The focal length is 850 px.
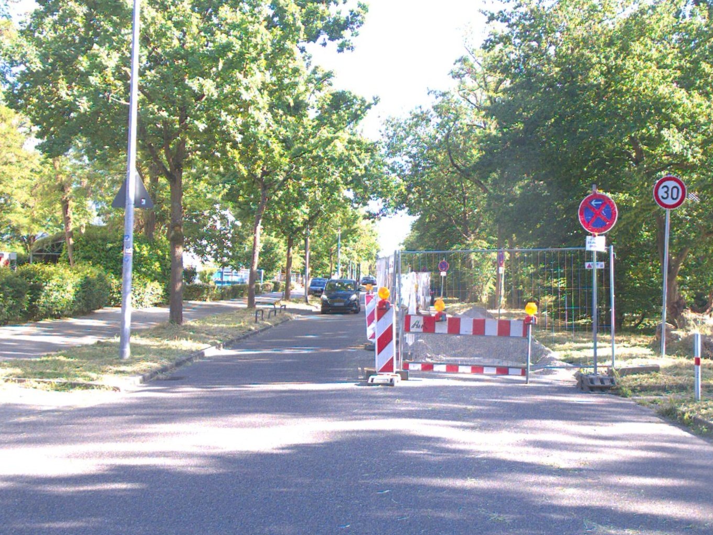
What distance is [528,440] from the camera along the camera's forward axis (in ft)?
27.3

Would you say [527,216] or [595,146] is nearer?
[595,146]

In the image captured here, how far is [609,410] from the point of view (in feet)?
34.7

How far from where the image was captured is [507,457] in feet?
24.7

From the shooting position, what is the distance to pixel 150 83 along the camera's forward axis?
21551 mm

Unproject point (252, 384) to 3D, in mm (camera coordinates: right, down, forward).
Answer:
(-1623, 1739, 13275)

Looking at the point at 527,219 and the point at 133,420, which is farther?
the point at 527,219

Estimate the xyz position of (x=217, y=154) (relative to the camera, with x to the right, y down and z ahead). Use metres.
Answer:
(-4.26, -3.30, 26.19)

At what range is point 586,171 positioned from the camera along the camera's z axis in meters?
24.5

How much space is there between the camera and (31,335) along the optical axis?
2104 centimetres

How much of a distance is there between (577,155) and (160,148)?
12187 mm

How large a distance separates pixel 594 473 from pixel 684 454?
1360 mm

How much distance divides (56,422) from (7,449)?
5.57 ft

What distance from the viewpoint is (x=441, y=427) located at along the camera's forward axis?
8.99m

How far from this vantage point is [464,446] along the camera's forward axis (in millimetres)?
8067

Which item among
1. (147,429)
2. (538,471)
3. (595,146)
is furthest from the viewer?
(595,146)

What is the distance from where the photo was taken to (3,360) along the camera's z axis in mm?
15341

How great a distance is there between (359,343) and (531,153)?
619 centimetres

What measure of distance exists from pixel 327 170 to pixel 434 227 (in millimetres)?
27044

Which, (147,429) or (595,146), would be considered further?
(595,146)

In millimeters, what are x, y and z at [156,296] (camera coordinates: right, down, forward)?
(-8850, 1244, 37778)

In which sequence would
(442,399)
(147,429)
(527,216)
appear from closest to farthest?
(147,429) < (442,399) < (527,216)

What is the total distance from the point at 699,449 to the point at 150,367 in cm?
972
